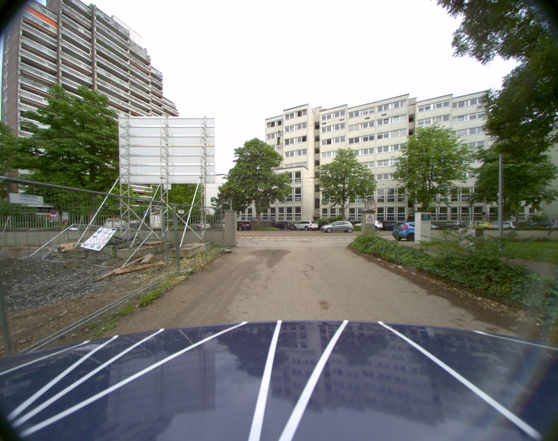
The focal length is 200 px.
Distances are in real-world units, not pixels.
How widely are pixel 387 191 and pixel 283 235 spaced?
2962 cm

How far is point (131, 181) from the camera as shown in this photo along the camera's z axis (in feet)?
33.4

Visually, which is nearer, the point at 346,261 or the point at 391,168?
the point at 346,261

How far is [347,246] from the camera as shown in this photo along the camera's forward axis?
38.6 ft

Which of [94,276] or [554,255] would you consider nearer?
[94,276]

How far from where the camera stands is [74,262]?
7.36 metres

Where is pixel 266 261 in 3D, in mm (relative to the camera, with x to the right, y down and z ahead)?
(-519, 1515, 7631)

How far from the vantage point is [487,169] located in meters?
14.4

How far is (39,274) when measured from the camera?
16.6 feet

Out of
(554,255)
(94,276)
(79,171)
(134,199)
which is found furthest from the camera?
(134,199)

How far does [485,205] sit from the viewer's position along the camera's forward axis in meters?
36.7

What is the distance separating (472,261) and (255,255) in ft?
23.1

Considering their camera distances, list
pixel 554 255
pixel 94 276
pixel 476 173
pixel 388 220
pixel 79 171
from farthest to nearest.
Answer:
pixel 388 220, pixel 476 173, pixel 79 171, pixel 554 255, pixel 94 276

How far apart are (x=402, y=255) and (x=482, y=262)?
2302 millimetres

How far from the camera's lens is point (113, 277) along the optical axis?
557cm

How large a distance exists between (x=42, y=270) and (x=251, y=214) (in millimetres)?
38076

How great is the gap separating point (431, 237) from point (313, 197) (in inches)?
1326

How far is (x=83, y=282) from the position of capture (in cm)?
522

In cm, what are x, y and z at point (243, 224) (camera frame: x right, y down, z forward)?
(-534, 28, 2873)

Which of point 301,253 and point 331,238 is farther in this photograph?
point 331,238

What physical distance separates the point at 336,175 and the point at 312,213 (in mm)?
16011

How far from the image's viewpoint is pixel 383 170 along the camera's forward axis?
1544 inches

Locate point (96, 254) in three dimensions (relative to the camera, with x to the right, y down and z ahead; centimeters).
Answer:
(-744, 130, 794)
